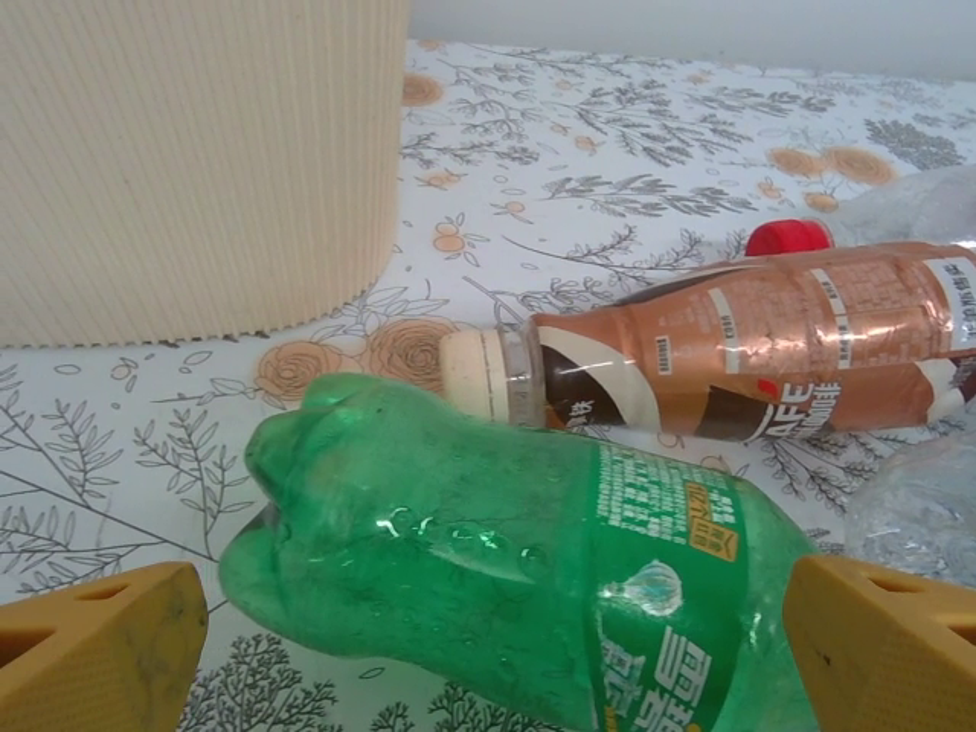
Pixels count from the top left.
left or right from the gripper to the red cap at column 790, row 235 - Right
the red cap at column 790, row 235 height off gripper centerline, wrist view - 2.0 centimeters up
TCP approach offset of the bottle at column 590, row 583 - 1.0 centimeters
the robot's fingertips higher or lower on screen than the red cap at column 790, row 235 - Lower
